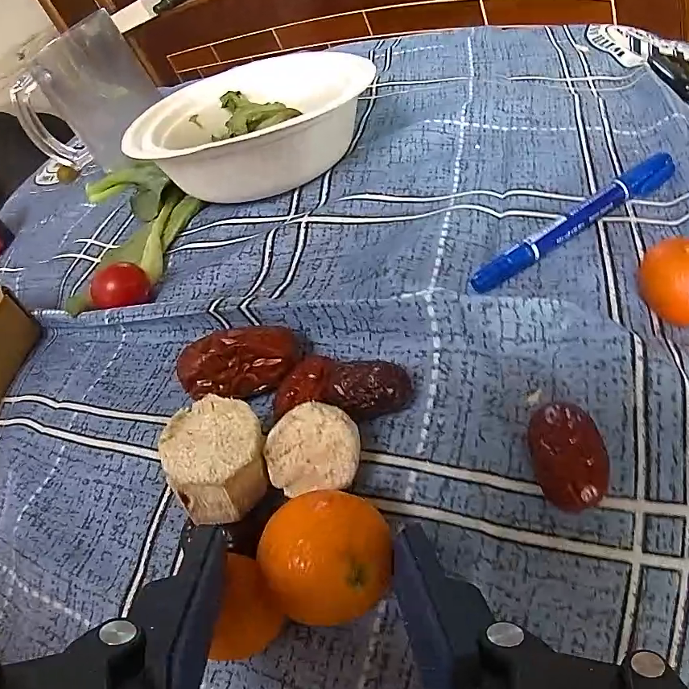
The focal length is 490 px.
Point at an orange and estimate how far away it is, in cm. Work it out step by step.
Location: (323, 546)
Opposite edges: (269, 584), (388, 528)
Size in pixels = √((388 - 269)² + (584 - 528)²) = 132 px
Real size ≈ 3.2 cm
Distance = focal length · real size / size in pixels = 490 · 3.2 / 132 = 11.9 cm
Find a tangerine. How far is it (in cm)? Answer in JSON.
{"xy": [248, 622], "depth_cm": 11.6}
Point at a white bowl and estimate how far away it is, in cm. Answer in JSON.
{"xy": [270, 161], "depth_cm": 22.5}
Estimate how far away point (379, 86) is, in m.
0.30
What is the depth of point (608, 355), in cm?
12.6
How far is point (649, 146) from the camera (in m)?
0.18
